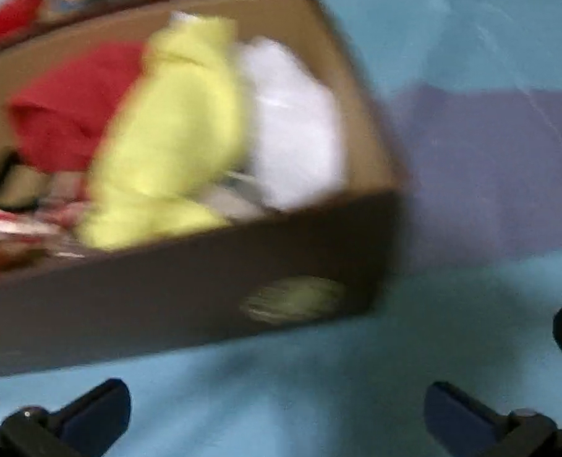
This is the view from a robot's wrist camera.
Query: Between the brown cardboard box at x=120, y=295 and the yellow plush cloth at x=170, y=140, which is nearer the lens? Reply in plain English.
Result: Between the yellow plush cloth at x=170, y=140 and the brown cardboard box at x=120, y=295, the one that comes first in depth is the brown cardboard box.
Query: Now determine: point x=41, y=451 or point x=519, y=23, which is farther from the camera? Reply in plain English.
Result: Of point x=41, y=451 and point x=519, y=23, the one sitting further away is point x=519, y=23.
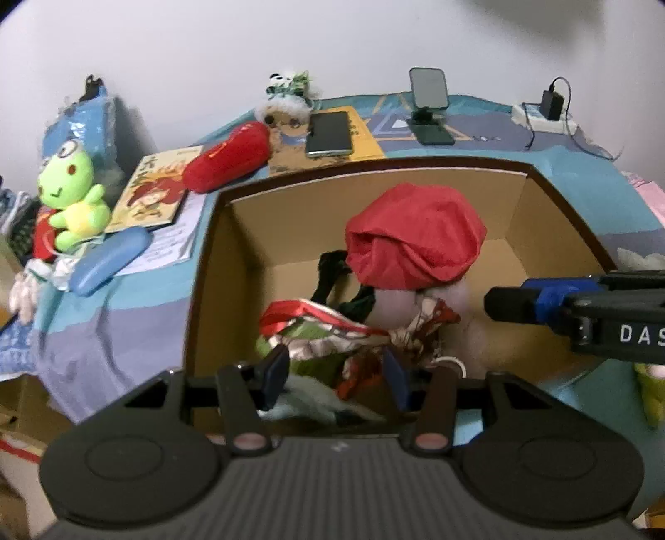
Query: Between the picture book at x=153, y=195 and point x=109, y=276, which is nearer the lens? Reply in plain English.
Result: Between point x=109, y=276 and the picture book at x=153, y=195, the one that comes first in depth is point x=109, y=276.
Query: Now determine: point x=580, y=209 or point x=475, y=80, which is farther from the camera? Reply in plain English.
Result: Of point x=580, y=209 and point x=475, y=80, the one sitting further away is point x=475, y=80.
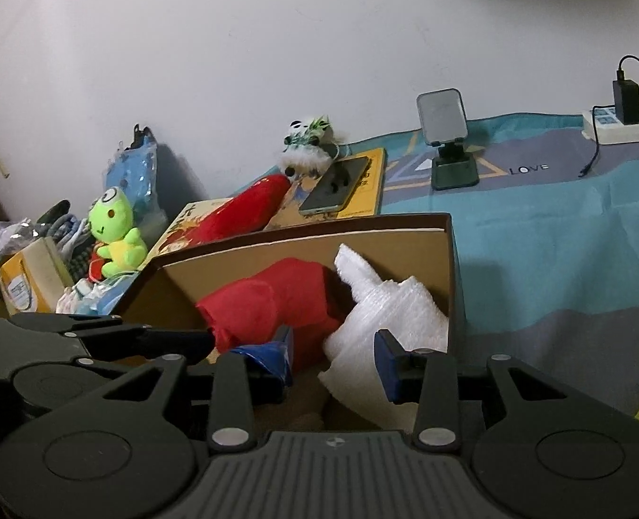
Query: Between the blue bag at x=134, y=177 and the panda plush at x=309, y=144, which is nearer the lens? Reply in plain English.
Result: Between the panda plush at x=309, y=144 and the blue bag at x=134, y=177, the one that comes first in depth is the panda plush.
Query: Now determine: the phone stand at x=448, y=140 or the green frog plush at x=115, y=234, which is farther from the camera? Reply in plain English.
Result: Of the phone stand at x=448, y=140 and the green frog plush at x=115, y=234, the one sitting further away is the green frog plush.
